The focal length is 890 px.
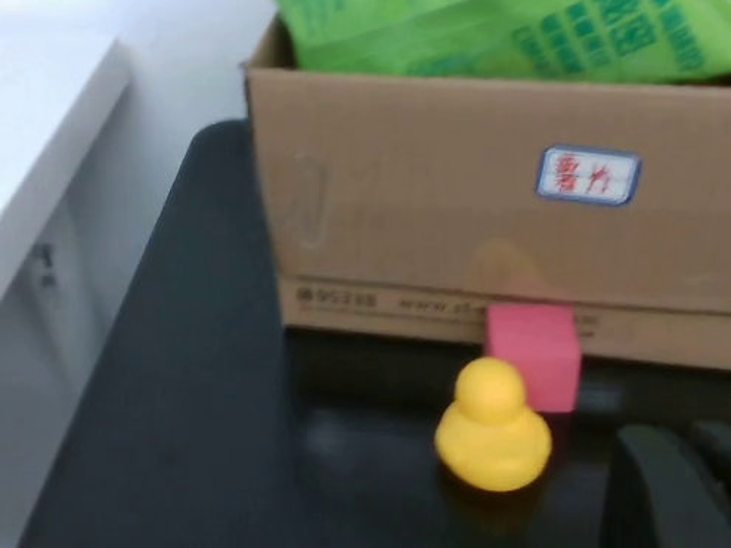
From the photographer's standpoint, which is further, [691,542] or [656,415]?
[656,415]

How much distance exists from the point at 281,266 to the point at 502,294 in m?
0.106

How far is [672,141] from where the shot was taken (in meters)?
0.352

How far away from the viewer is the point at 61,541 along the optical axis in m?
0.360

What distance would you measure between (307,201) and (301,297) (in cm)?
6.1

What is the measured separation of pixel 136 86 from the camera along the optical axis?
617 millimetres

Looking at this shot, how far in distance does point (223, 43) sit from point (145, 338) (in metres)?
0.234

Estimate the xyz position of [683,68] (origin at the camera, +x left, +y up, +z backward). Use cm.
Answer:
(-11.8, 7.7, -33.9)

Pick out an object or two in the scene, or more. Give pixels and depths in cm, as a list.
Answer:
- table (228, 489): 37.8 cm

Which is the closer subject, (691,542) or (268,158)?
(691,542)

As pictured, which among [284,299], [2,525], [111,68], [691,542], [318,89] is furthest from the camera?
[2,525]

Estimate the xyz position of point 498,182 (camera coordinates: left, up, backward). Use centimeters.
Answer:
(-5.6, 3.8, -37.6)

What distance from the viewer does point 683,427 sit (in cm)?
40.3

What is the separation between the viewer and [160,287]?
48.8 cm

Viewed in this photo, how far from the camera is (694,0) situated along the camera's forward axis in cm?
33.0

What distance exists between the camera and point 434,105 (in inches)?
14.15

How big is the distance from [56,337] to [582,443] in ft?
1.353

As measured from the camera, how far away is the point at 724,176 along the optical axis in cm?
35.9
